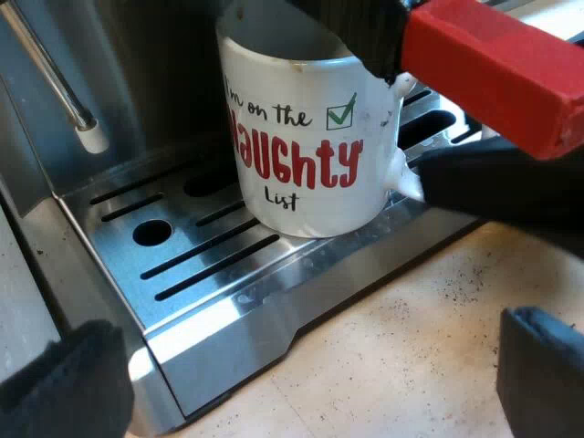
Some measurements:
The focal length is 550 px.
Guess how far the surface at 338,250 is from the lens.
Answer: 26.9 cm
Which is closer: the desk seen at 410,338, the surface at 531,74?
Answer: the surface at 531,74
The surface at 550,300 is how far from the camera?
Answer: 30.8 cm
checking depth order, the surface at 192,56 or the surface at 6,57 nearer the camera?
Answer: the surface at 6,57
